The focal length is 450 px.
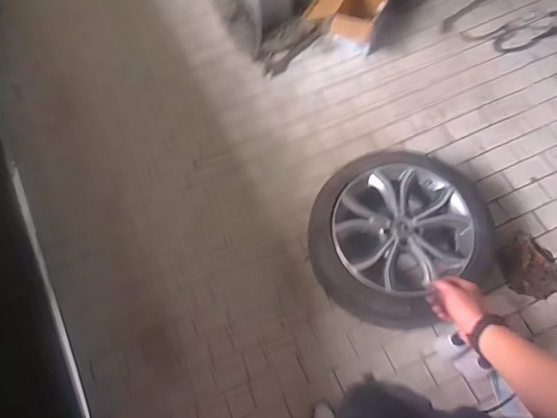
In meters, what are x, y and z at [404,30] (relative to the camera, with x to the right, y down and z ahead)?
(0.643, -0.908, 2.272)

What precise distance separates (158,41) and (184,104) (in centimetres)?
30.9

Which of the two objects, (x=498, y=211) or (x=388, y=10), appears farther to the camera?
(x=388, y=10)

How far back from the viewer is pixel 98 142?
200.0cm

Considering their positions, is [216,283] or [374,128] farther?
[374,128]

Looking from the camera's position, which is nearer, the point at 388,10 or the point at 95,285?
the point at 95,285

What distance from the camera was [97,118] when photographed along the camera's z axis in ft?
6.622

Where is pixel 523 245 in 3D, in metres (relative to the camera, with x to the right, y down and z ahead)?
(0.936, 0.138, 1.700)

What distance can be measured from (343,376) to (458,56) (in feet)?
4.937

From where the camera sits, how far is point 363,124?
2.012 m

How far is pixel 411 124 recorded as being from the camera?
204.2 centimetres

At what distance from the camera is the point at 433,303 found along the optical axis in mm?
844

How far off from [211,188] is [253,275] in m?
0.452

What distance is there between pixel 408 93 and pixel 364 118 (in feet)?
0.773

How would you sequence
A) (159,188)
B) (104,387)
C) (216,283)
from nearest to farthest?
(104,387), (216,283), (159,188)

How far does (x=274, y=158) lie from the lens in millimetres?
1931

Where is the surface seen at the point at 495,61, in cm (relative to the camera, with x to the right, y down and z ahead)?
(101.8, -69.2, 209.5)

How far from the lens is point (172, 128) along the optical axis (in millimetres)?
2041

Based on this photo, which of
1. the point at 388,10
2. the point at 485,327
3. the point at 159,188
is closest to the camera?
the point at 485,327

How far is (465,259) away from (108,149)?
1.547 meters

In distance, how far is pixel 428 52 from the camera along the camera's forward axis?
2.131 m

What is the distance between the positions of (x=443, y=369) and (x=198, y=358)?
879 mm

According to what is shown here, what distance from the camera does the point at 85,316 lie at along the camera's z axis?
1702 mm
